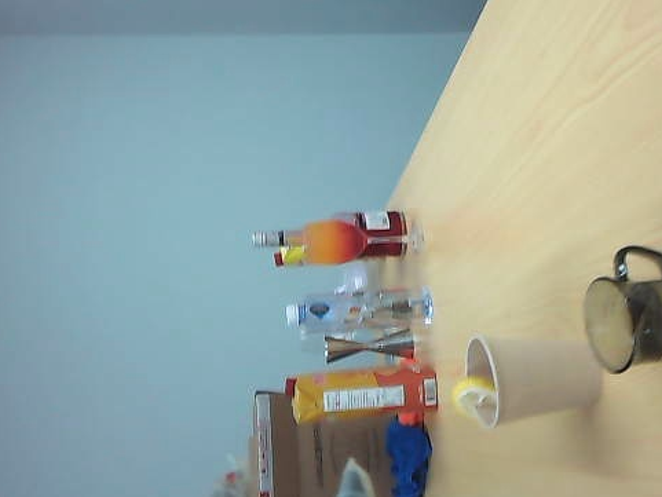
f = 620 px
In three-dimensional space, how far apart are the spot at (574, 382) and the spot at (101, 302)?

182 centimeters

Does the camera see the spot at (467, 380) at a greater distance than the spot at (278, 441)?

No

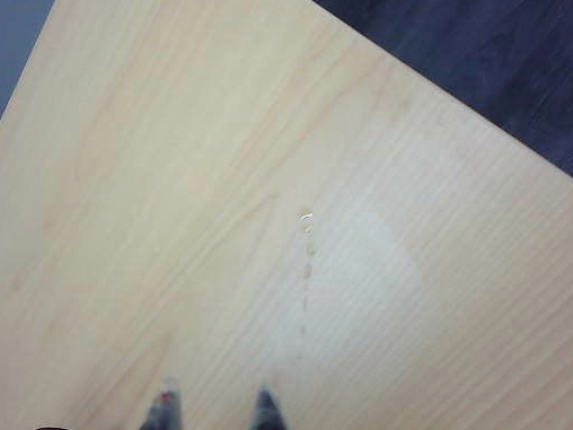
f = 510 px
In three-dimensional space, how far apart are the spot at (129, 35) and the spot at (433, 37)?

87 centimeters

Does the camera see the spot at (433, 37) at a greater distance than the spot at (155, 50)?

Yes

